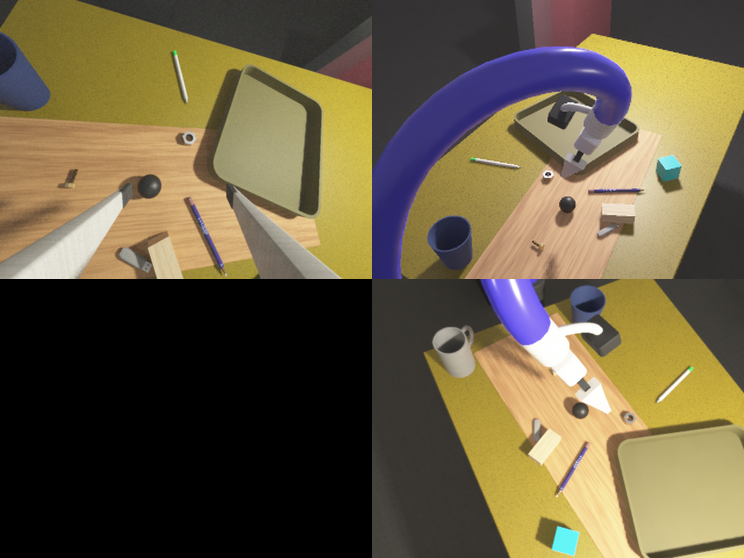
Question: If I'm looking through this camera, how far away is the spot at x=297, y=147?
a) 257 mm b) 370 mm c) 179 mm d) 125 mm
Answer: b)

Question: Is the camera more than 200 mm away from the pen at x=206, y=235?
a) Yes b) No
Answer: a)

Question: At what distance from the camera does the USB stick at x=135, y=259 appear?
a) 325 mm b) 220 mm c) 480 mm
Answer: b)

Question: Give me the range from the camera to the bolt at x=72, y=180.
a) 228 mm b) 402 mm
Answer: a)

